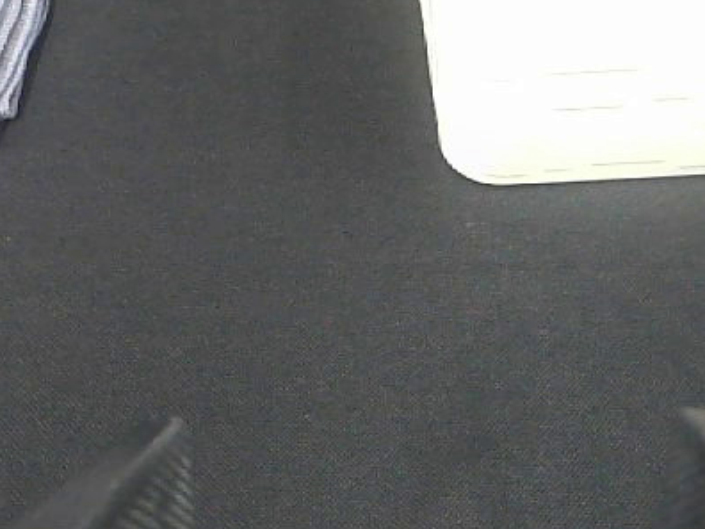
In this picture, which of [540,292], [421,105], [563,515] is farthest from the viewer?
[421,105]

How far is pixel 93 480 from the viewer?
0.326 ft

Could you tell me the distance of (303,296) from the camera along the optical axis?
0.439 metres

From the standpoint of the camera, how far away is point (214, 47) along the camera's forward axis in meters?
0.560

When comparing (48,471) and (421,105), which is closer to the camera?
(48,471)

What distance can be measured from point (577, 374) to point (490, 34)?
0.159 meters

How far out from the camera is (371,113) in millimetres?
518

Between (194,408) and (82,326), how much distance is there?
0.240ft

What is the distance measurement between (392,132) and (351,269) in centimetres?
10.1

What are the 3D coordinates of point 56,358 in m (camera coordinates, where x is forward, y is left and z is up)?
(0.423, 0.135, -0.043)

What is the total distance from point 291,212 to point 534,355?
0.491ft

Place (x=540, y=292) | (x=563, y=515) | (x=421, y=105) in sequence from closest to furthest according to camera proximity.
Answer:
1. (x=563, y=515)
2. (x=540, y=292)
3. (x=421, y=105)

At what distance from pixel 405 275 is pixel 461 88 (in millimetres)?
96

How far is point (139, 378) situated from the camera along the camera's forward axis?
0.415 metres

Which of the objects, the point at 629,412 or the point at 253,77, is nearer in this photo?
the point at 629,412

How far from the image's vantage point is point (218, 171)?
493mm

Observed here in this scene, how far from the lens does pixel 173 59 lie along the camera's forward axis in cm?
55.2

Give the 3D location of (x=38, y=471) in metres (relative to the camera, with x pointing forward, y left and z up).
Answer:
(0.389, 0.130, -0.086)

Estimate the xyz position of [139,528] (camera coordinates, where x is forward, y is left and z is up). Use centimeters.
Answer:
(10.1, 2.3, -2.9)

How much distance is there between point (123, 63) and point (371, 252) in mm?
212

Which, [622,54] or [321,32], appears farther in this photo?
[321,32]

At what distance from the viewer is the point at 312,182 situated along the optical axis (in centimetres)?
48.6

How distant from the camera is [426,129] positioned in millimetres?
508
